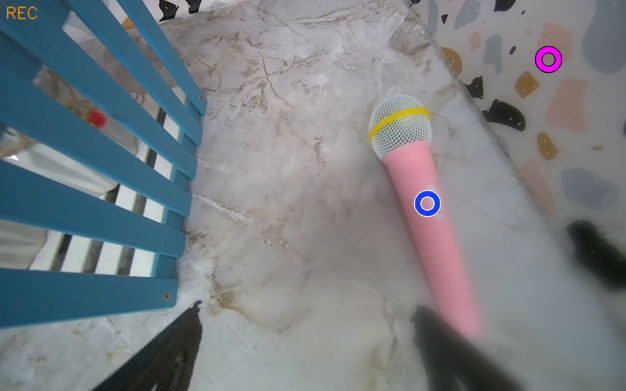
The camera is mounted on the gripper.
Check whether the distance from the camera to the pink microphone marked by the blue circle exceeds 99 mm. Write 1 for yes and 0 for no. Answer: 1
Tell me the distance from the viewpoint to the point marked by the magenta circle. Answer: 201 mm
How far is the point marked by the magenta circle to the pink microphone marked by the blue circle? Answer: 183 mm
